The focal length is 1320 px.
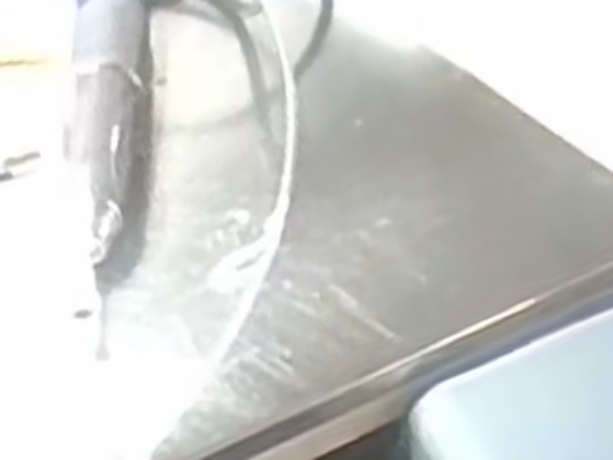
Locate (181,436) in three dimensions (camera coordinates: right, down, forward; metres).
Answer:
(-0.032, 0.054, 0.339)

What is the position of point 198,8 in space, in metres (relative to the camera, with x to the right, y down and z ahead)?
(-0.042, -0.086, 0.516)

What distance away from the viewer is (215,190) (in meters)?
0.41

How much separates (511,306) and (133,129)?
0.431 ft

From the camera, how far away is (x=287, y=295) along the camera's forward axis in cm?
37.7

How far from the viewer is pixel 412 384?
0.37 metres

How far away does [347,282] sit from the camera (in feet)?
1.26

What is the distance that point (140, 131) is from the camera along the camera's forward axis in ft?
1.41

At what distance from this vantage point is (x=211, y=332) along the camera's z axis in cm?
36.2

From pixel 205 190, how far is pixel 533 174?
0.10 meters

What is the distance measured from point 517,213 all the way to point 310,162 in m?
0.07

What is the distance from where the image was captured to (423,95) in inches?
17.99

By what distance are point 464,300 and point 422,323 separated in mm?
16

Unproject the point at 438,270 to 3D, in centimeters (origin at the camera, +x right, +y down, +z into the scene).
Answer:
(3.8, 1.2, 39.4)

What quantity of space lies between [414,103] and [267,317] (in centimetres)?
11.6

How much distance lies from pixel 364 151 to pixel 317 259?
0.176 feet

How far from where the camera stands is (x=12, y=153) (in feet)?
1.35

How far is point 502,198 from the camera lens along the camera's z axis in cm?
41.8
